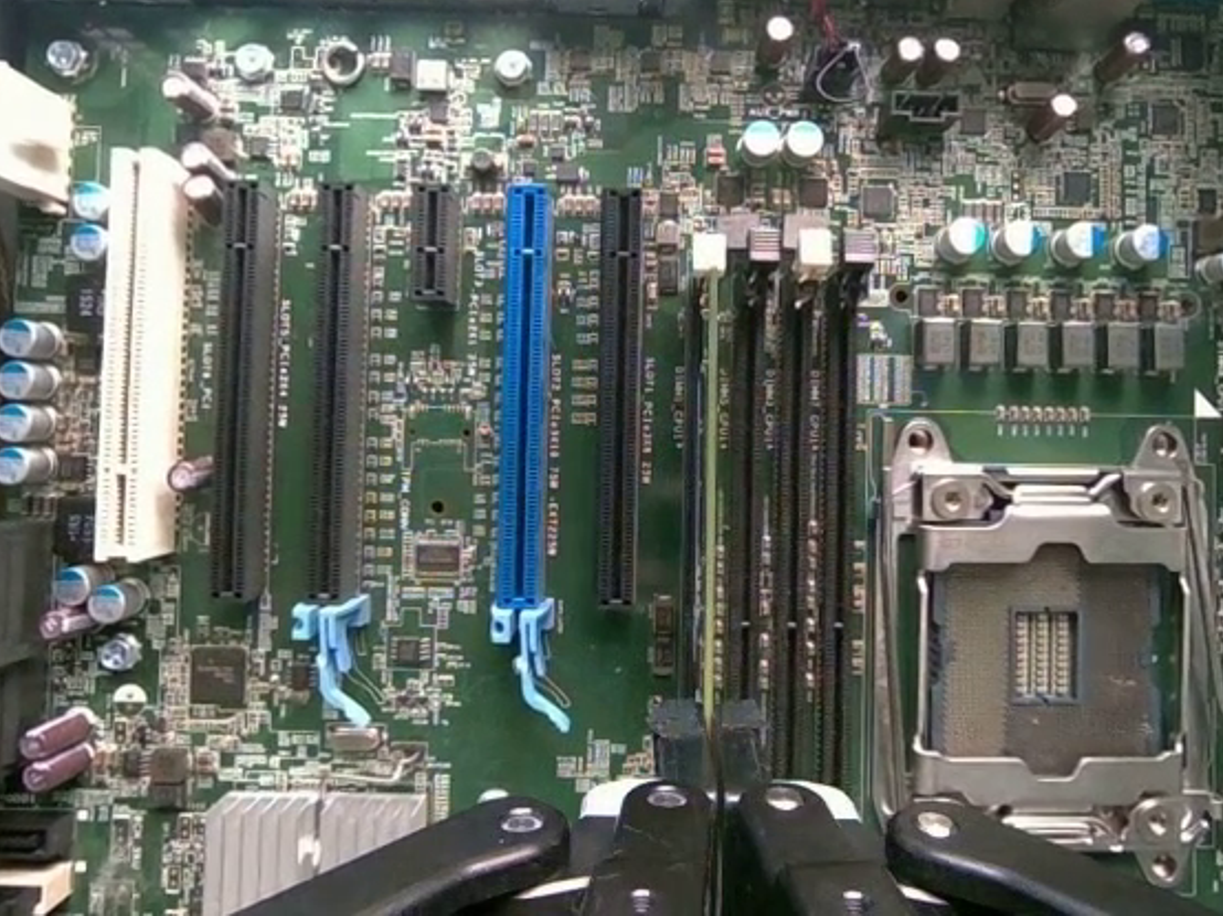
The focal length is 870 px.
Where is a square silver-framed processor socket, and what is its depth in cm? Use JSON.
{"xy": [1045, 632], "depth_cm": 19.2}
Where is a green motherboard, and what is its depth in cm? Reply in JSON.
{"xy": [444, 453], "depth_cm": 19.3}
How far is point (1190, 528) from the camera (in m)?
0.193
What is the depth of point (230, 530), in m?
0.184
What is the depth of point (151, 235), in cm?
18.3
